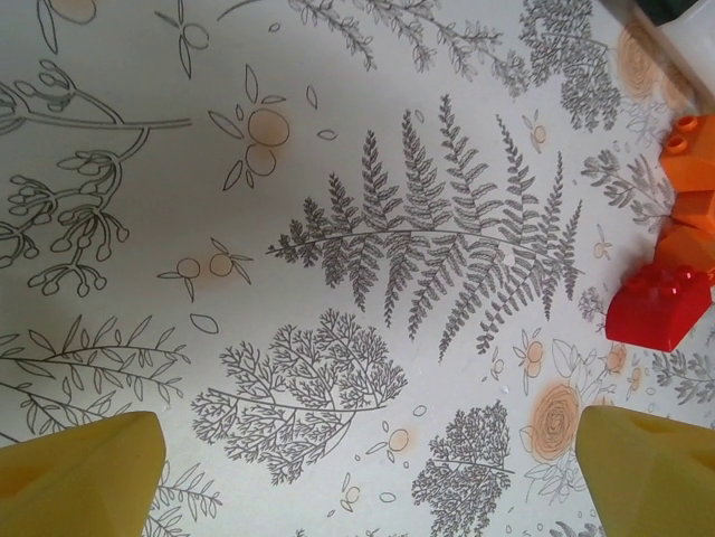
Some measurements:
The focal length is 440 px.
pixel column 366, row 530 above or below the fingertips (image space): Below.
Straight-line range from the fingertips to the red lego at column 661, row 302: 0.193 meters.
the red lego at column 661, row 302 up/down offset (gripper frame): 0.037 meters down.
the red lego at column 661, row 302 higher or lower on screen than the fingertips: Higher.
